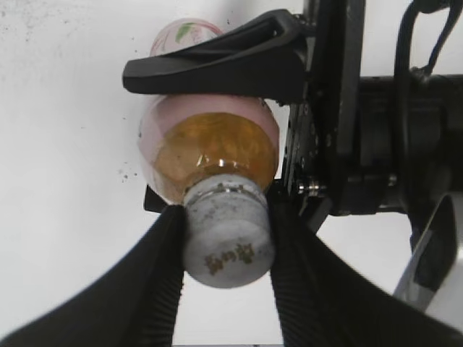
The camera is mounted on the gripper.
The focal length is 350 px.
Question: If you measured straight from the bottle at pixel (210, 156) to the cap at pixel (228, 235) with a ruler, what would you get?
A: 0.035 m
B: 0.072 m
Answer: A

Question: the cap how wide
A: 0.007 m
B: 0.013 m
C: 0.025 m
D: 0.047 m
Answer: C

Question: How far away from the viewer does the bottle sit?
A: 0.493 m
B: 0.126 m
C: 0.249 m
Answer: B

